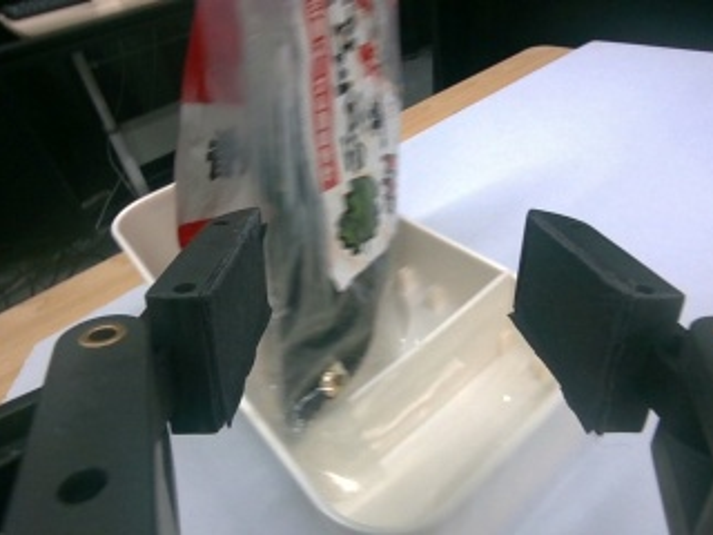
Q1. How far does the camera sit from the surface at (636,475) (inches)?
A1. Maybe 8.0 inches.

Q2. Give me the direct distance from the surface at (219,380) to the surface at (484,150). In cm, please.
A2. Straight line: 42.4 centimetres.

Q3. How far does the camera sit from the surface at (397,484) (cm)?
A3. Looks like 21.8 centimetres.

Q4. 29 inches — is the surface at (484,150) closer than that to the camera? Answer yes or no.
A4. yes

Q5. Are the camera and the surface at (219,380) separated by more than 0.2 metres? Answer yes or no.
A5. no

